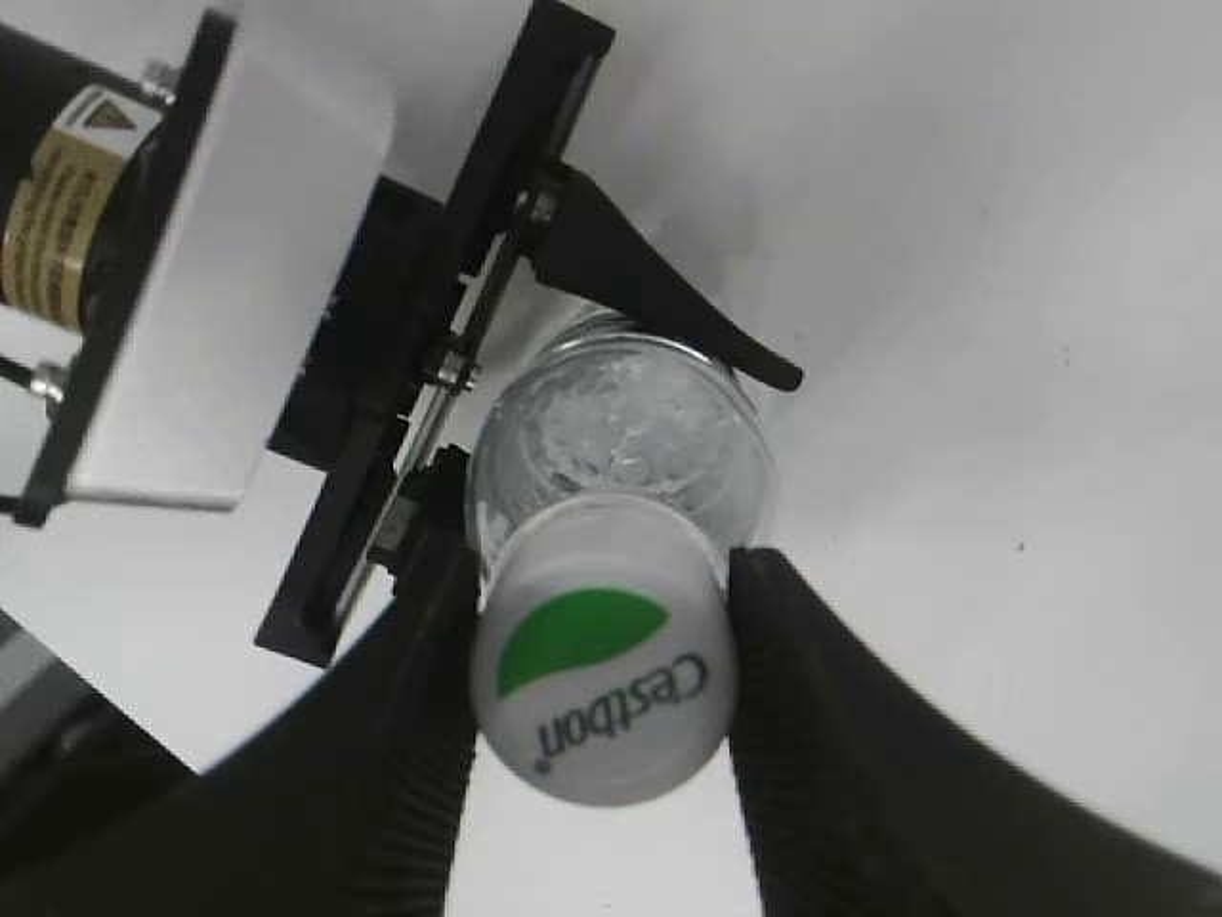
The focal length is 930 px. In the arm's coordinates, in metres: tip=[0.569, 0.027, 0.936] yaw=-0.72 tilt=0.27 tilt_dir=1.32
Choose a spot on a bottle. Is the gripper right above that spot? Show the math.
Bottle: pixel (621, 463)
Going straight down, the gripper lands at: (606, 619)
Offset right in the image: about -0.003 m
Offset up in the image: about 0.009 m
Image right, in the arm's axes = (cos(yaw), sin(yaw)) = (cos(-0.72), sin(-0.72)) = (0.752, -0.659)
Image up, in the arm's axes = (-sin(yaw), cos(yaw)) = (0.659, 0.752)
Move = offset right * image right + offset up * image up = -0.003 * (0.752, -0.659) + 0.009 * (0.659, 0.752) = (0.004, 0.009) m
Goal = tip + move = (0.569, 0.027) + (0.004, 0.009) = (0.573, 0.036) m
Distance to move = sqrt(0.004^2 + 0.009^2) = 0.010 m
Lined up (within 0.02 m)? 0.010 < 0.02, so yes
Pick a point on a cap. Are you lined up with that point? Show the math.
Cap: pixel (604, 673)
Going straight down, the gripper lands at: (606, 619)
Offset right in the image: about 0.001 m
Offset up in the image: about 0.001 m
Image right, in the arm's axes = (cos(yaw), sin(yaw)) = (cos(-0.72), sin(-0.72)) = (0.752, -0.659)
Image up, in the arm's axes = (-sin(yaw), cos(yaw)) = (0.659, 0.752)
Move = offset right * image right + offset up * image up = 0.001 * (0.752, -0.659) + 0.001 * (0.659, 0.752) = (0.001, 0.000) m
Goal = tip + move = (0.569, 0.027) + (0.001, 0.000) = (0.570, 0.027) m
Distance to move = sqrt(0.001^2 + 0.000^2) = 0.001 m
Lined up (within 0.02 m)? 0.001 < 0.02, so yes
